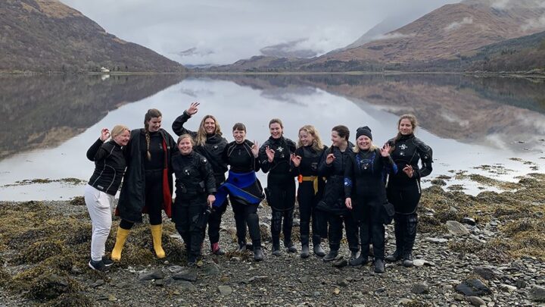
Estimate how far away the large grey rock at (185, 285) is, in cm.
790.6
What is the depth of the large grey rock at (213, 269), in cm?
861.7
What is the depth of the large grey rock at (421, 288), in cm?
771.5
